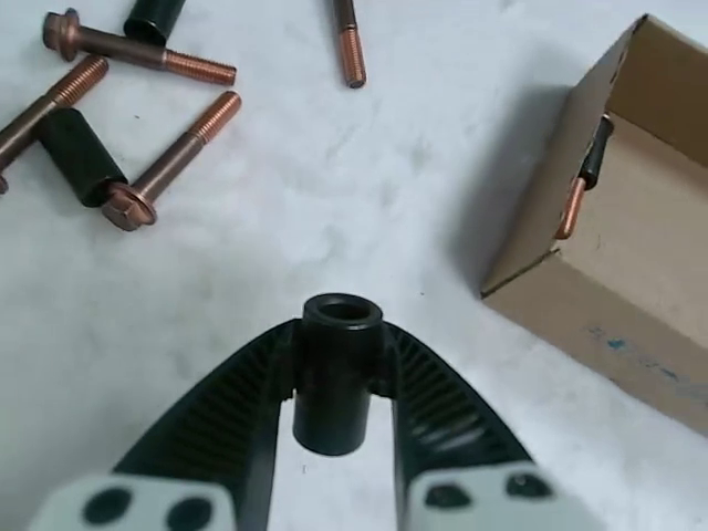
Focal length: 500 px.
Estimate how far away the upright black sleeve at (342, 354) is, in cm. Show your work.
Real size ≈ 4.1 cm
Endpoints: (341, 455), (344, 295)
Size in the image = sqrt((344 - 341)^2 + (455 - 295)^2) = 160 px
Depth = focal length * real size / size in the image = 500 * 4.1 / 160 = 12.8 cm
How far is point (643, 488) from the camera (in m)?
0.192
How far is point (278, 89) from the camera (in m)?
0.227
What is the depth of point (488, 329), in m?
0.204
